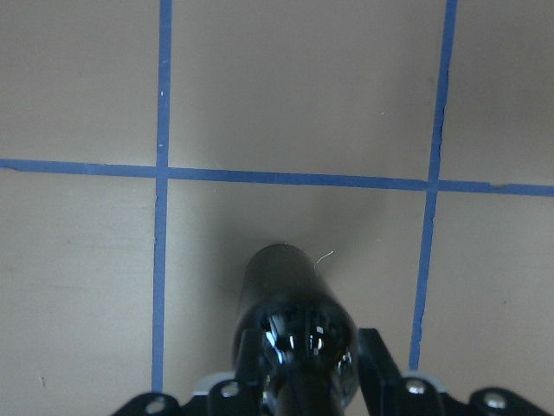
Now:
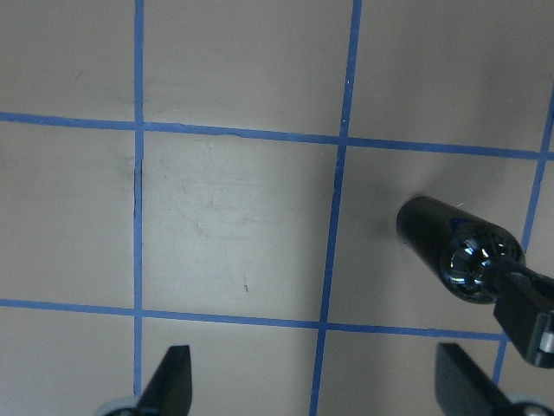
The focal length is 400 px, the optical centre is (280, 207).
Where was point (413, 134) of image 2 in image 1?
[258, 161]
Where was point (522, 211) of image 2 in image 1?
[413, 259]
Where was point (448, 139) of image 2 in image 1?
[306, 167]
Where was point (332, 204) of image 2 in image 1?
[155, 260]
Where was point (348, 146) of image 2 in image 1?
[170, 180]
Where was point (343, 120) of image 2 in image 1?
[159, 145]
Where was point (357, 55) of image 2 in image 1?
[172, 57]
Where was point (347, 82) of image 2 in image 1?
[161, 93]
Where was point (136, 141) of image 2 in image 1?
out of view
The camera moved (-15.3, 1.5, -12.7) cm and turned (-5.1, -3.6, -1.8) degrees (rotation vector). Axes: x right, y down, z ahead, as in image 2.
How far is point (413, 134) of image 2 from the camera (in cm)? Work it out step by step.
In image 1: (258, 161)
Lens distortion: small
With the camera's turn undone = (258, 161) rotated by (5.1, 3.6, 1.8) degrees = (285, 124)
Shift in x = 285 - 413 = -128 px
Pixels from centre = 285 - 280 = 5 px
Depth = (focal length × move right - pixels from centre × move ahead) / shift = (400 × (-15.3) - 5 × (-12.7)) / (-128) = (-6120 - (-63.5)) / (-128) = -6056.5 / (-128) = 47.3 cm
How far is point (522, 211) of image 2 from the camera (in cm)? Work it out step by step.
In image 1: (413, 259)
Lens distortion: small
With the camera's turn undone = (413, 259) rotated by (5.1, 3.6, 1.8) degrees = (439, 228)
Shift in x = 439 - 522 = -83 px
Pixels from centre = 439 - 280 = 159 px
Depth = (focal length × move right - pixels from centre × move ahead) / shift = (400 × (-15.3) - 159 × (-12.7)) / (-83) = (-6120 - (-2019.3)) / (-83) = -4100.7 / (-83) = 49.4 cm
